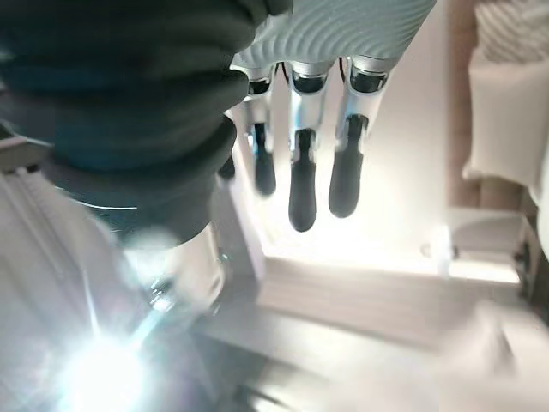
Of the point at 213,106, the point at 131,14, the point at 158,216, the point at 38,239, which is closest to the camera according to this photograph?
the point at 131,14

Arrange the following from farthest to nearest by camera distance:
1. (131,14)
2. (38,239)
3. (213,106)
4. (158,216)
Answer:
(38,239) → (158,216) → (213,106) → (131,14)

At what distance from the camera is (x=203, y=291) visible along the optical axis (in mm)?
169

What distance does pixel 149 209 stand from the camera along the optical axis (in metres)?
0.086

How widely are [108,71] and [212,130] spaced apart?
2.8 centimetres

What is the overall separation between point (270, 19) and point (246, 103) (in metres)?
0.063

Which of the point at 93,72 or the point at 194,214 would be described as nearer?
the point at 93,72

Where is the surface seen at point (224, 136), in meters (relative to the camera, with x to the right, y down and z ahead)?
(-0.011, -0.023, 0.075)

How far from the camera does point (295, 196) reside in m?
0.134

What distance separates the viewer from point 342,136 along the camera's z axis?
0.135 meters

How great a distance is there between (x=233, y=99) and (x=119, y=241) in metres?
0.084

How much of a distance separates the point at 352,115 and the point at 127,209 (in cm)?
10.9

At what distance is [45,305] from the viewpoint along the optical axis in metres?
1.526

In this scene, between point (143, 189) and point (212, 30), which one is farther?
point (143, 189)

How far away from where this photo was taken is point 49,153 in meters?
0.067

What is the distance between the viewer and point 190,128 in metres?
0.063

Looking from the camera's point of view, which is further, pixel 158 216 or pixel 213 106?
pixel 158 216

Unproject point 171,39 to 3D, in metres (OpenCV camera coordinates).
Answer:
(-0.016, -0.030, 0.046)

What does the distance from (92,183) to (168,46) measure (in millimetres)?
41

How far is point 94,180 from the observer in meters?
0.069

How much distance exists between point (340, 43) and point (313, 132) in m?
0.060

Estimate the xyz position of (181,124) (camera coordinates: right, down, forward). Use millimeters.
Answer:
(-18, -21, 59)

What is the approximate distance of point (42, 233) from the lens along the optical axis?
4.871ft
